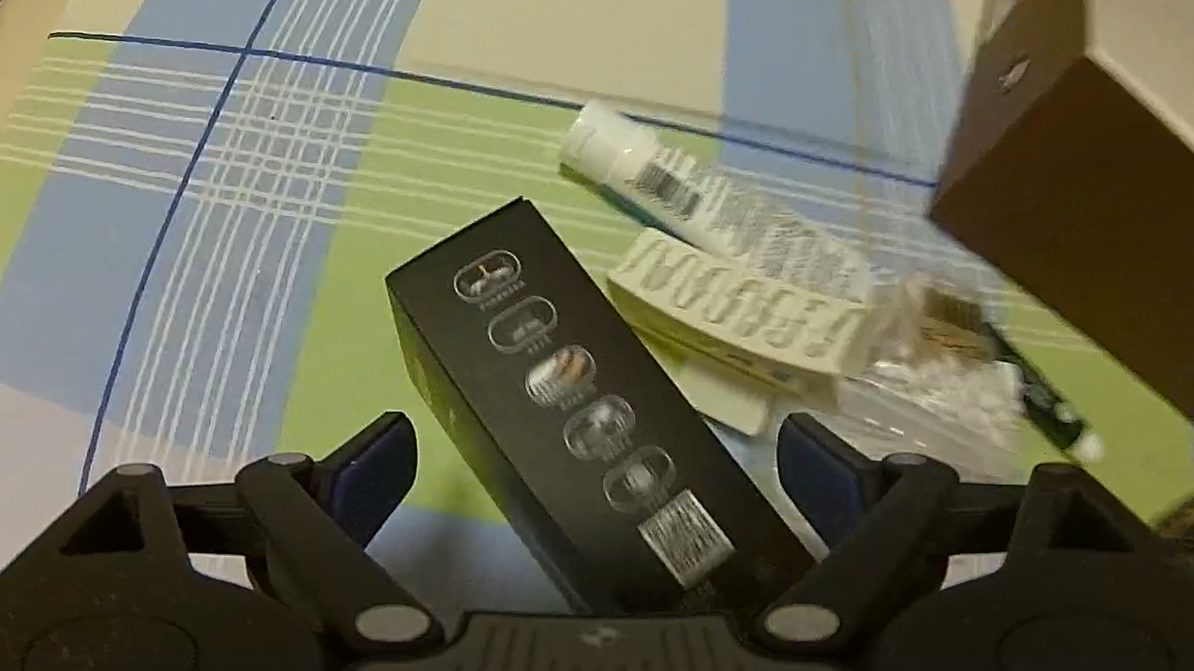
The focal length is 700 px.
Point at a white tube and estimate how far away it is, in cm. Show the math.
Position in the image: (697, 202)
Endpoints: (568, 131), (868, 294)
Apparent span = sqrt((868 - 568)^2 + (294 - 131)^2) = 341 px
True span: about 13.5 cm
Distance = focal length * true span / apparent span = 700 * 13.5 / 341 = 27.7 cm
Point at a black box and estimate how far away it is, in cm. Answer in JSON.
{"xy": [619, 488], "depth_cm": 14.7}
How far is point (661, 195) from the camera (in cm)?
25.6
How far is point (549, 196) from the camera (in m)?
0.27
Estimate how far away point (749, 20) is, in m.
0.33
